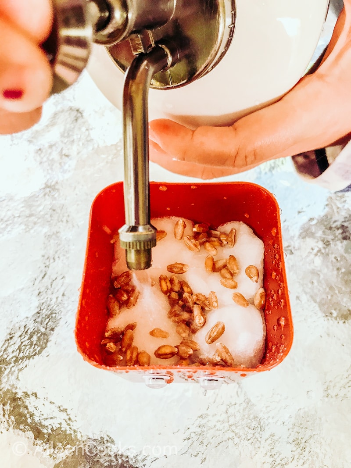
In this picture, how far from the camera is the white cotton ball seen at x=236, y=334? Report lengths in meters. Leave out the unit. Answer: 0.165
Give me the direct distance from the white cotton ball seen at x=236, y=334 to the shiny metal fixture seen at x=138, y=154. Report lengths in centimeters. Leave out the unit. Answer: 9.2
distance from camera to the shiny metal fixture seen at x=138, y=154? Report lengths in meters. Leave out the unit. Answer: 0.099
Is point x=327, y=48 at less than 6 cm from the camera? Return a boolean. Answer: False
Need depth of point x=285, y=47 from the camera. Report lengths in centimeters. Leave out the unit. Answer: 11.4
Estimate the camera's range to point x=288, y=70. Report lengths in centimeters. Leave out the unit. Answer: 11.9
